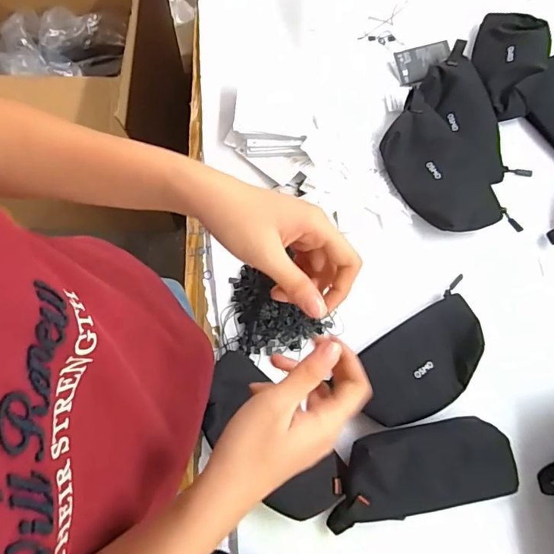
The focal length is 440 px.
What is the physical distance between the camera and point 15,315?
0.194 m

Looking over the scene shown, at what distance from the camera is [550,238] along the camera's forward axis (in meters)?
0.597

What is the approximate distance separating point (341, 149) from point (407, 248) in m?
0.165

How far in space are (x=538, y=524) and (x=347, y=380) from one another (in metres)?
0.378

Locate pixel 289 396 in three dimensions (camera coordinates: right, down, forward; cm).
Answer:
(0.8, 7.6, 28.8)

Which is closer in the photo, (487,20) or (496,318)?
(496,318)

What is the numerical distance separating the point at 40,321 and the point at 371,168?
1.651ft

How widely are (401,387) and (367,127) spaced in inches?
14.16

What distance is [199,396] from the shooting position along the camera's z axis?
0.399m

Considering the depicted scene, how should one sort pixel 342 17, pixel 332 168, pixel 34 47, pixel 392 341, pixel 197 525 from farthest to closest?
1. pixel 34 47
2. pixel 342 17
3. pixel 332 168
4. pixel 392 341
5. pixel 197 525

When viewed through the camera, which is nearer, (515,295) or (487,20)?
(515,295)

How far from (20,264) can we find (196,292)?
0.355m

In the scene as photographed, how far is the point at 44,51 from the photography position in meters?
1.053

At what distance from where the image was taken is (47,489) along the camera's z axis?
0.722 ft

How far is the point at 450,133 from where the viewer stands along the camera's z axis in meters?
0.609

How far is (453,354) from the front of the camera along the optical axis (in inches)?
20.77

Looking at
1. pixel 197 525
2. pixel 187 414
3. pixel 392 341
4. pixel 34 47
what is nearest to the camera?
pixel 197 525

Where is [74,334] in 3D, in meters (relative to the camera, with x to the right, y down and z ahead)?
(-0.105, 0.030, 0.227)

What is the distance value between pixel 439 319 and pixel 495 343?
0.092 metres

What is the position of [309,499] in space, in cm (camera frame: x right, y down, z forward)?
(3.3, 23.1, 47.4)

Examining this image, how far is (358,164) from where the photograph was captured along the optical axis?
61.3 centimetres

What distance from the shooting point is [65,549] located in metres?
0.246

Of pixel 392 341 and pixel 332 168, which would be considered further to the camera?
pixel 332 168
